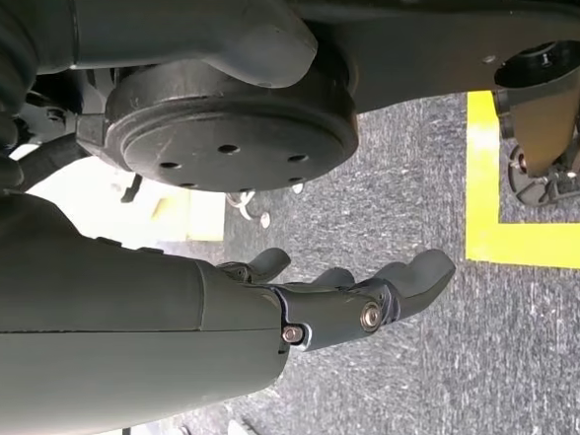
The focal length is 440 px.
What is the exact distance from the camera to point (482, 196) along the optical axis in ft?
2.290

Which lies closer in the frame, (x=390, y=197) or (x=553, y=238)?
(x=553, y=238)

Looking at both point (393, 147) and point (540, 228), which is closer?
point (540, 228)

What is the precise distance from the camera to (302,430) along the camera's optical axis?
99.6 centimetres

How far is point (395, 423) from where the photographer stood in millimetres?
796

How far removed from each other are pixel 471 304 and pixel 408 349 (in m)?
0.156

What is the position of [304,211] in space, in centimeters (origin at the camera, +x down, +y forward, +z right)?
(-1.4, 106.3, 3.7)

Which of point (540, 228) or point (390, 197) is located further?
point (390, 197)

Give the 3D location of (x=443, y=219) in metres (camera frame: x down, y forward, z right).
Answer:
(0.003, 0.753, 0.269)

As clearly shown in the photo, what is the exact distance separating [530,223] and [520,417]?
0.946ft

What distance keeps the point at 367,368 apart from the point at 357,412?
94 mm

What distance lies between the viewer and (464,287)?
70.9cm

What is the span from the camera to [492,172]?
688 millimetres

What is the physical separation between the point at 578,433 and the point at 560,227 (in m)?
0.281

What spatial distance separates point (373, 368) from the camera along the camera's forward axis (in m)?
0.849

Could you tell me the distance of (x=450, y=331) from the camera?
0.722 metres

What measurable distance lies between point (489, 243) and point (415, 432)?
1.185 feet

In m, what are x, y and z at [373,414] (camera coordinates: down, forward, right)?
(0.382, 0.839, 0.162)

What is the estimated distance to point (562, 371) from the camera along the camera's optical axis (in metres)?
0.580

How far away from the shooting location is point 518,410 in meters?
0.623

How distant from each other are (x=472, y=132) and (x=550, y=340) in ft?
1.145
